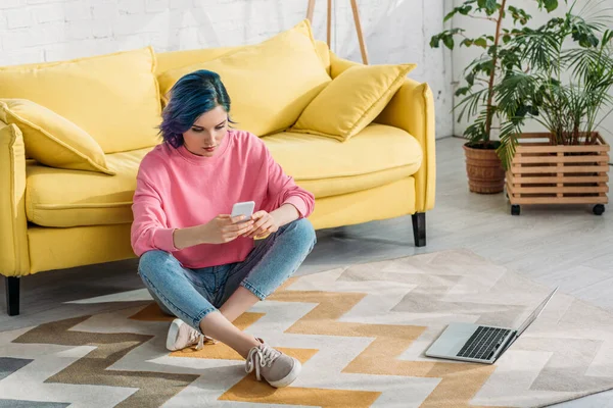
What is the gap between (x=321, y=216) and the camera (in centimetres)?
318

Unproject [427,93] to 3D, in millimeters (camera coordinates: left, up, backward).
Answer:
(-466, 427, -3369)

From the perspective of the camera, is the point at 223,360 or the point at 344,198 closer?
the point at 223,360

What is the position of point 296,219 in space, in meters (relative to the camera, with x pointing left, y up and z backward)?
(0.03, -0.05, -2.67)

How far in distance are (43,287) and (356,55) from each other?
2536 mm

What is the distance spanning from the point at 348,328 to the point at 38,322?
1.00 meters

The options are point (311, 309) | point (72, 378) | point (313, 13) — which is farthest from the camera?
point (313, 13)

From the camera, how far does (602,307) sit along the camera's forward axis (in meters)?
2.76

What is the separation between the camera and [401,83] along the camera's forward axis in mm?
3426

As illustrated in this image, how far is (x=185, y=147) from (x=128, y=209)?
0.35 metres

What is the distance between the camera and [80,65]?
326 centimetres

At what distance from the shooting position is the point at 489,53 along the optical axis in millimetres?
4113

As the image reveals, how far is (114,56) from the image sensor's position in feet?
11.0

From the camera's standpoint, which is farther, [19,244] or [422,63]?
[422,63]

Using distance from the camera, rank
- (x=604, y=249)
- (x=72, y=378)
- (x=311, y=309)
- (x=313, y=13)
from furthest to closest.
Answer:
1. (x=313, y=13)
2. (x=604, y=249)
3. (x=311, y=309)
4. (x=72, y=378)

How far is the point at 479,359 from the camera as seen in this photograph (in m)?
2.38

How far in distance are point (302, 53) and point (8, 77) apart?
1.18 metres

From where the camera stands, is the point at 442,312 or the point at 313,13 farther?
the point at 313,13

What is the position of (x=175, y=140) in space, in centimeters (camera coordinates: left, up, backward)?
(39, 19, -261)

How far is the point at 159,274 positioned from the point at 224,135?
47 centimetres

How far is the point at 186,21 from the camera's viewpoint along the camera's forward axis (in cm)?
432

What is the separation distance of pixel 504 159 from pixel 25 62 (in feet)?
7.05

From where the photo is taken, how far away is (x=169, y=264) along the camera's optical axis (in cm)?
249
